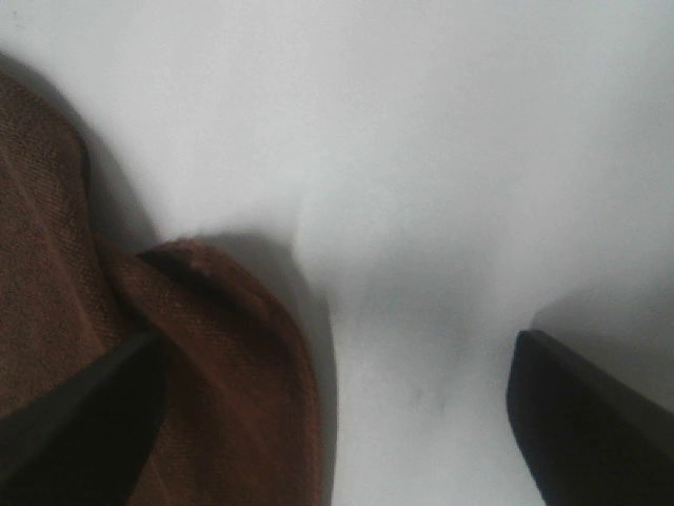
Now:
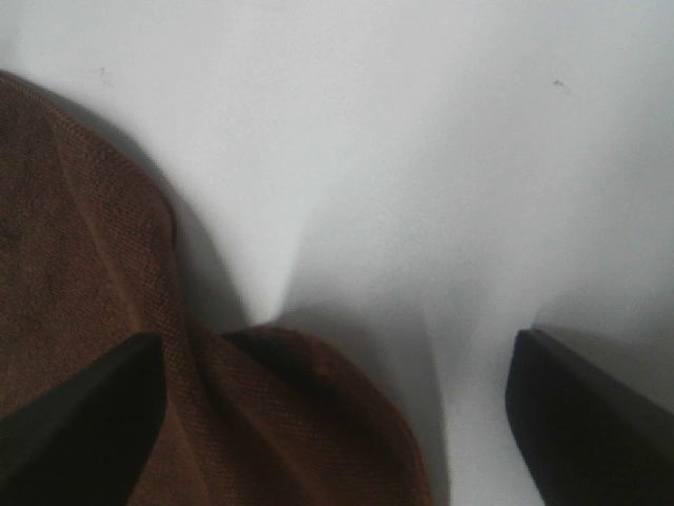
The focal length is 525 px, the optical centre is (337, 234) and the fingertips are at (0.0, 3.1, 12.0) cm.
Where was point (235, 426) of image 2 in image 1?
[146, 332]
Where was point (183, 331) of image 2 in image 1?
[90, 247]
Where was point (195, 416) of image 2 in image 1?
[103, 322]
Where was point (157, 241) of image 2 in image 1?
[63, 168]
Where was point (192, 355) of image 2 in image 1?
[100, 269]
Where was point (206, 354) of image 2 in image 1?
[114, 267]
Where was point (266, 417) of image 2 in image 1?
[179, 327]
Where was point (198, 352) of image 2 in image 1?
[106, 266]
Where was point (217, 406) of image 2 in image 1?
[128, 314]
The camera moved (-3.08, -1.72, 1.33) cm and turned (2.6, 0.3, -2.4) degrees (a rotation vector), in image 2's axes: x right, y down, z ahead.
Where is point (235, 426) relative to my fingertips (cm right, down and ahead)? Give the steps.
Match in image 1: (146, 332)
Lens distortion: small
Without the rotation = (146, 332) rotated by (-2.6, -0.3, 2.4) degrees = (137, 349)
Parallax in x = 137 - 235 = -98 px
Pixels from centre = 137 - 337 = -200 px
Depth = (focal length * move right - pixels from centre * move ahead) / parallax = (525 * (-3.08) - (-200) * 1.33) / (-98) = (-1617 - (-266)) / (-98) = -1351 / (-98) = 13.8 cm
Right of the camera = (x - centre x) * depth / focal length = (235 - 337) * 13.8 / 525 = -2.7 cm
Down from the camera = (y - centre y) * depth / focal length = (426 - 234) * 13.8 / 525 = 5.0 cm
From the fingertips = (right, down, depth) - fingertips = (-2.7, 5.0, 13.8) - (0.0, 3.1, 12.0) = (-2.7, 1.9, 1.8) cm
Between the fingers? no
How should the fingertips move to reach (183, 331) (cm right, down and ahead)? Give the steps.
Match in image 1: (90, 247)
Lens distortion: small
Without the rotation = (90, 247) rotated by (-2.6, -0.3, 2.4) degrees = (85, 260)
Parallax in x = 85 - 183 = -98 px
Pixels from centre = 85 - 337 = -252 px
Depth = (focal length * move right - pixels from centre * move ahead) / parallax = (525 * (-3.08) - (-252) * 1.33) / (-98) = (-1617 - (-335.16)) / (-98) = -1281.84 / (-98) = 13.1 cm
Right of the camera = (x - centre x) * depth / focal length = (183 - 337) * 13.1 / 525 = -3.8 cm
Down from the camera = (y - centre y) * depth / focal length = (331 - 234) * 13.1 / 525 = 2.4 cm
From the fingertips = (right, down, depth) - fingertips = (-3.8, 2.4, 13.1) - (0.0, 3.1, 12.0) = (-3.8, -0.7, 1.1) cm
Between the fingers? maybe
